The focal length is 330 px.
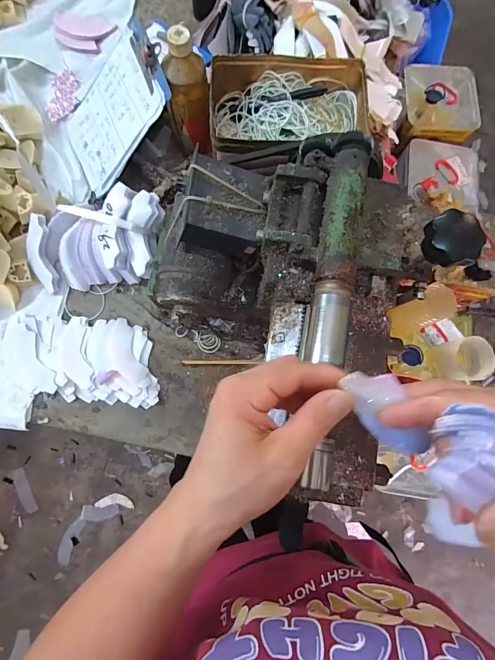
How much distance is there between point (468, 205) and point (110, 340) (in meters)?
1.10

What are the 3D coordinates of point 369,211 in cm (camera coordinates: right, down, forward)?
(13.1, -12.7, 34.9)

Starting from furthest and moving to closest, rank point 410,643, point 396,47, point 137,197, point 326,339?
point 396,47 > point 137,197 > point 326,339 > point 410,643

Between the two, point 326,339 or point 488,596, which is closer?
point 326,339

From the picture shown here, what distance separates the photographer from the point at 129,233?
481 mm

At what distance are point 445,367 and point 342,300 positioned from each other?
0.72 meters

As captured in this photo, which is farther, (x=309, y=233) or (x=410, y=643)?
(x=309, y=233)

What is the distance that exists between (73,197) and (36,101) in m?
0.21

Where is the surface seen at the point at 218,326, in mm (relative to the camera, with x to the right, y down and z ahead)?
(-47, -5, 532)

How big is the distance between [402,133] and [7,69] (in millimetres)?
1080

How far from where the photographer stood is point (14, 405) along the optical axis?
49.7 cm

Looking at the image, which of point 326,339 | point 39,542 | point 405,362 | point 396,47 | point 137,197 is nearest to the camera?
point 326,339

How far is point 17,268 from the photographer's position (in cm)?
51.3

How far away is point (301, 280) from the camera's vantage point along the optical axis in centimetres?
33.2

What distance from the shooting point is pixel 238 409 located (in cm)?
18.5

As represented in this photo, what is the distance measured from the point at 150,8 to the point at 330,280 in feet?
2.37

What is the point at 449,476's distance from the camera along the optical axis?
175 millimetres

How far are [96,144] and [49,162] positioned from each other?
0.09 m

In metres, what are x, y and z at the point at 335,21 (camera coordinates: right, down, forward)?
(0.140, -0.488, 0.516)

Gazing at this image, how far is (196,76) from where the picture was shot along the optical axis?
457 millimetres

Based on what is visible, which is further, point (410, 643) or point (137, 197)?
point (137, 197)

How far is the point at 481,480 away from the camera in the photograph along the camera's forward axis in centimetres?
17.1

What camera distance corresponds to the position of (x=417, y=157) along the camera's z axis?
3.430 feet
